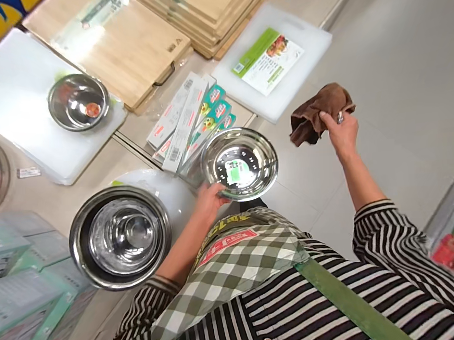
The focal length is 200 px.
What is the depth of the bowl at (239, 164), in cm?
52.3
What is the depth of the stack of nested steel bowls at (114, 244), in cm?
61.5
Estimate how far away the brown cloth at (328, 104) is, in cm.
54.0
